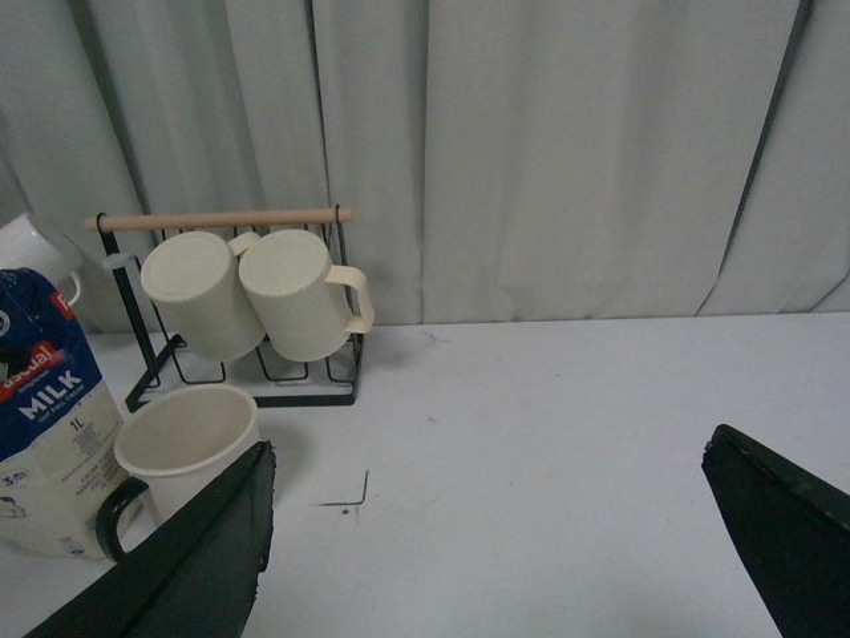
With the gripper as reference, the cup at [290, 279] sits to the left.
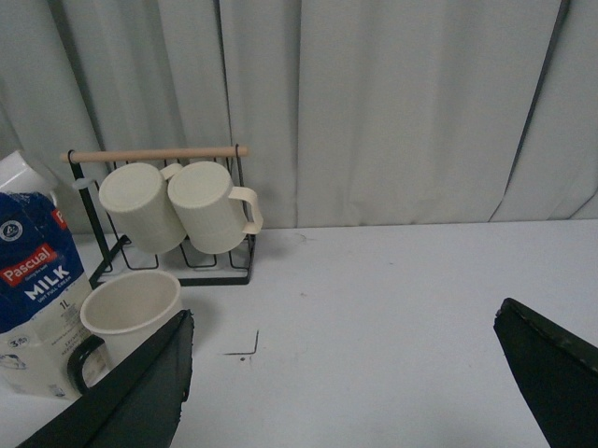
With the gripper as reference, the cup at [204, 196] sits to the left.
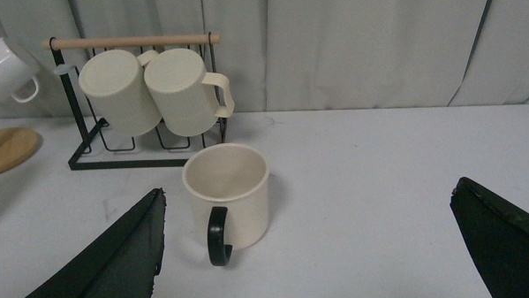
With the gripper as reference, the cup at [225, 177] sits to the left.
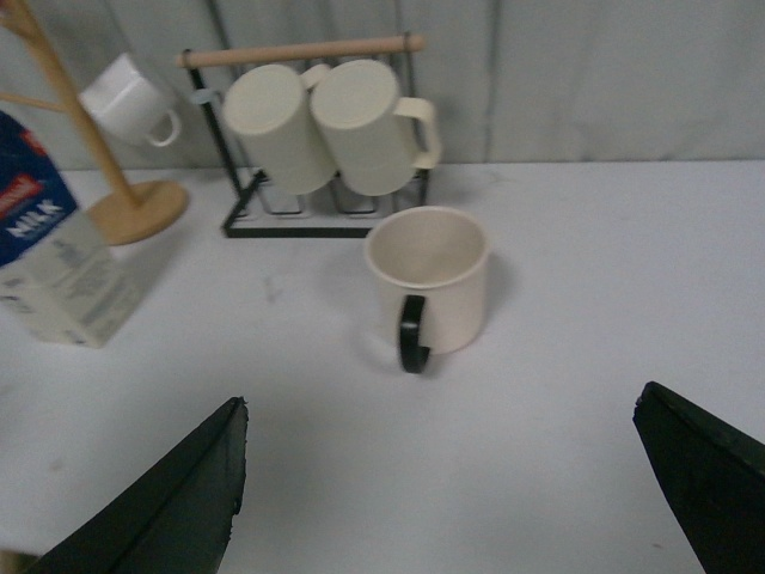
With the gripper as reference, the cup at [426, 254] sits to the right.
